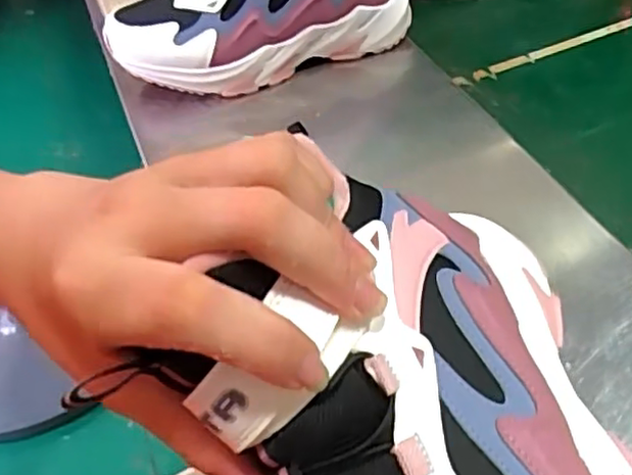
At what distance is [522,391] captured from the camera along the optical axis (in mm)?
222

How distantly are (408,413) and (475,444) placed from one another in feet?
0.077

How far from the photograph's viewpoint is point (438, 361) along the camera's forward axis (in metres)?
0.222

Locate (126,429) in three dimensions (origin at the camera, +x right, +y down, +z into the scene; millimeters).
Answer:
(-312, 329, 1266)

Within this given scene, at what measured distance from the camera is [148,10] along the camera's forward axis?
539 mm

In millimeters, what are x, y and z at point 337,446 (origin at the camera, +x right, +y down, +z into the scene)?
(8, 61, 201)

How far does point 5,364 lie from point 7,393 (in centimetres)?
5.2

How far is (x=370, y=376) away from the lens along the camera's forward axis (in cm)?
20.9

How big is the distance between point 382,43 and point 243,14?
114mm

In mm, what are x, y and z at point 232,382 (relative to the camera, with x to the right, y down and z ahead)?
(-21, 40, 195)

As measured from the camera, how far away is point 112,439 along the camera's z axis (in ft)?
4.123

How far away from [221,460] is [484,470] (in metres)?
0.082

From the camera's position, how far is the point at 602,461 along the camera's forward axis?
21.2 cm

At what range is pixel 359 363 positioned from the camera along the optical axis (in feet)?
0.687

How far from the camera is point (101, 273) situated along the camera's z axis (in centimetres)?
19.5

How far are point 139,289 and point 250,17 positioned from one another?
1.244 ft

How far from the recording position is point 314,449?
0.202m
